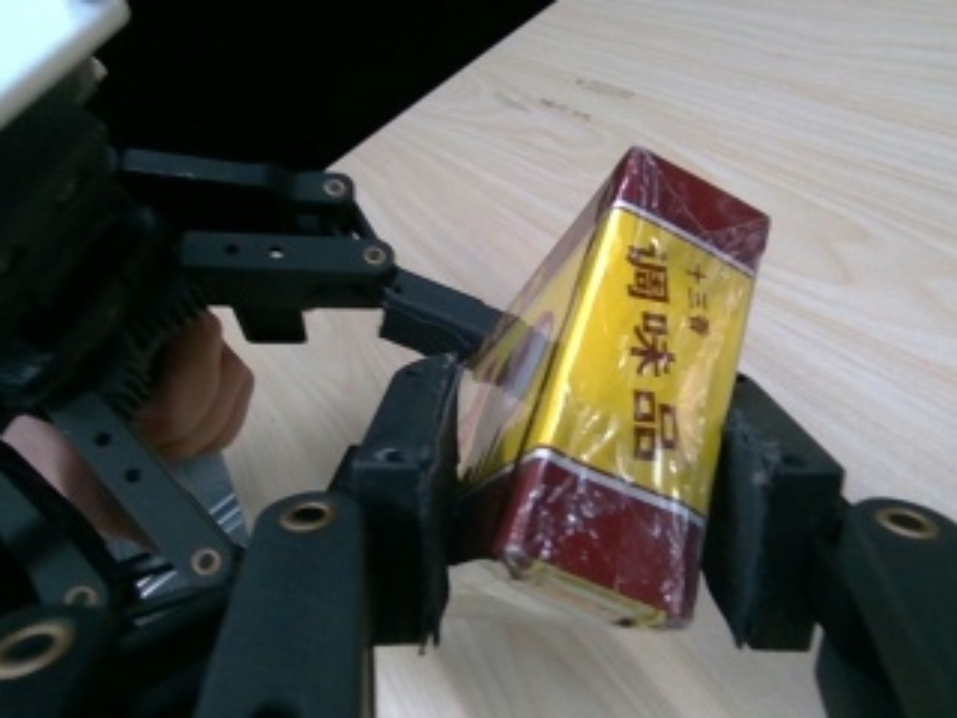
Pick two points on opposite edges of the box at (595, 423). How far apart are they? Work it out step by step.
True span ≈ 5.9 cm
Opposite edges: (562, 596), (649, 153)
Apparent span = √((649 - 562)² + (596 - 153)²) = 451 px
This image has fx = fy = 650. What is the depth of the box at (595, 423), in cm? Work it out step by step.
Distance = focal length × true span / apparent span = 650 × 5.9 / 451 = 8.5 cm
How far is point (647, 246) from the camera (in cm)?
8.7
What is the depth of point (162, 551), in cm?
12.5
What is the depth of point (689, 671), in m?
0.174
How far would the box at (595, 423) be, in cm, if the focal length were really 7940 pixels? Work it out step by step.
Distance = focal length × true span / apparent span = 7940 × 5.9 / 451 = 103.9 cm
